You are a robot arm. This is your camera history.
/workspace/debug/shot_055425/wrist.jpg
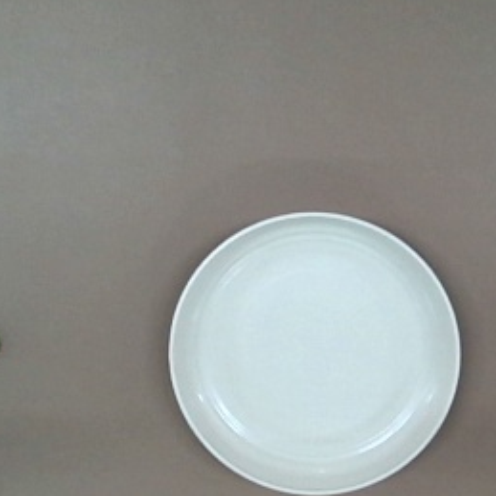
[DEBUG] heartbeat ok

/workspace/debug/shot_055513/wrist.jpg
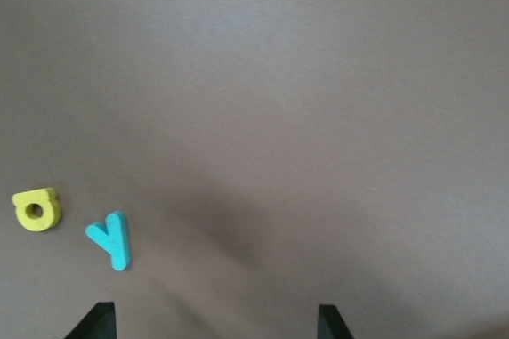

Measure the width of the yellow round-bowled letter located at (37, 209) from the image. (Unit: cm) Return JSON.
{"value_cm": 2.6}
